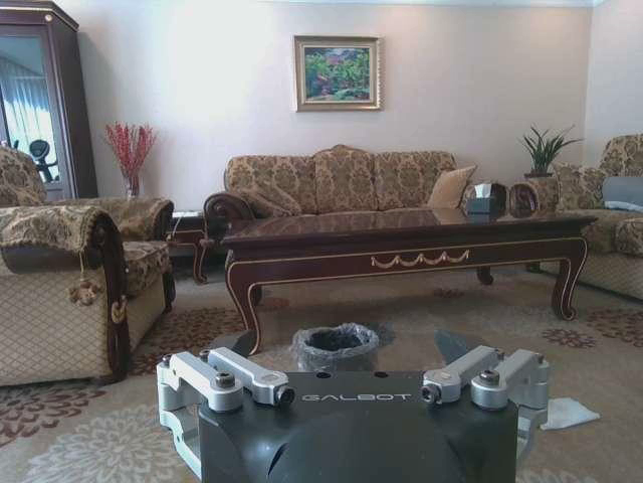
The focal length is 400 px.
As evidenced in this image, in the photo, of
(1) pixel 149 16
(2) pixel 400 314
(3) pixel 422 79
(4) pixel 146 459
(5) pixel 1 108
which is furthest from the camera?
(3) pixel 422 79

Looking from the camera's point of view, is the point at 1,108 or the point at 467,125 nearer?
the point at 1,108

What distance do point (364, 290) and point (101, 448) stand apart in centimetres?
179.1

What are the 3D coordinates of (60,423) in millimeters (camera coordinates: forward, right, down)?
(1252, -839, 561)

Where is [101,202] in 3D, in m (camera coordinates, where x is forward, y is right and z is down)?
(2.136, -1.203, -0.242)

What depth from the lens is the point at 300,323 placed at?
2.062 m

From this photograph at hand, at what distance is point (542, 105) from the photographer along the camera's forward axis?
13.086ft

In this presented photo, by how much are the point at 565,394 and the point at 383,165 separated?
2571 millimetres

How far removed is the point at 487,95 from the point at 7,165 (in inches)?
153.29

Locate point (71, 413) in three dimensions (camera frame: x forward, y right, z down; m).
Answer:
(1.308, -0.839, 0.553)

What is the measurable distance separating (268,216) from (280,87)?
55.22 inches

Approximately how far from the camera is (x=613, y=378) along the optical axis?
1374mm

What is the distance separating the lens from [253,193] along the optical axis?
2927 mm

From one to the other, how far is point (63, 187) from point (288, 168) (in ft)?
5.852

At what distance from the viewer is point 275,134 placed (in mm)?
3653

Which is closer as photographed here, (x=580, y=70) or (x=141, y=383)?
(x=141, y=383)

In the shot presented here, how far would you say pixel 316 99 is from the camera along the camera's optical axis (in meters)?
3.656

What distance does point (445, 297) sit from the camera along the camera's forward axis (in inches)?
93.90

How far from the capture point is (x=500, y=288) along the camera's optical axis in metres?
2.523

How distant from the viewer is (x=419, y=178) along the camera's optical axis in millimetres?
3548

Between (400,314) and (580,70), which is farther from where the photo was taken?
(580,70)

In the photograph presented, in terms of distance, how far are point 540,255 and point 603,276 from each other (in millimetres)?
758

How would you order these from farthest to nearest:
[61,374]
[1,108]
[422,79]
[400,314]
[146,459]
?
[422,79] → [1,108] → [400,314] → [61,374] → [146,459]
